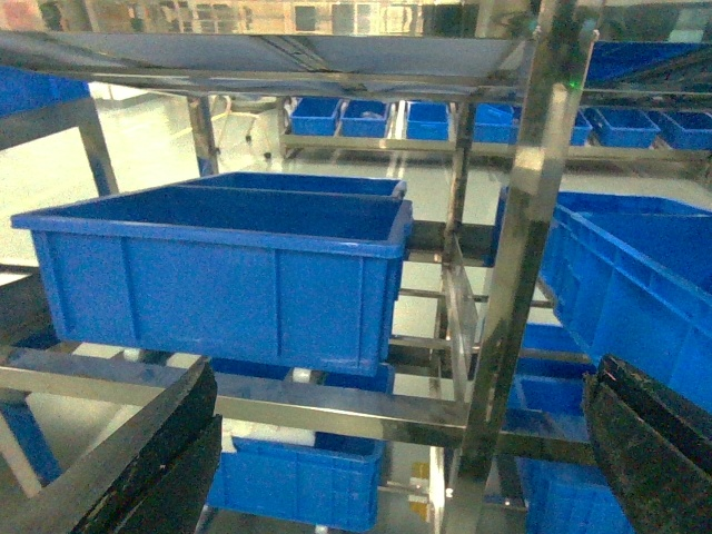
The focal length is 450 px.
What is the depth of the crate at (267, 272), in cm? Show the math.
Actual span ≈ 45.2 cm
Endpoints: (36, 246), (397, 288)
Span in pixels = sqrt((397 - 36)^2 + (288 - 246)^2) = 363 px
Distance = focal length * actual span / span in pixels = 450 * 45.2 / 363 = 56.0 cm
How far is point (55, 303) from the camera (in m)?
0.57
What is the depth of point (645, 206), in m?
1.07
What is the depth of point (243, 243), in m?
0.49
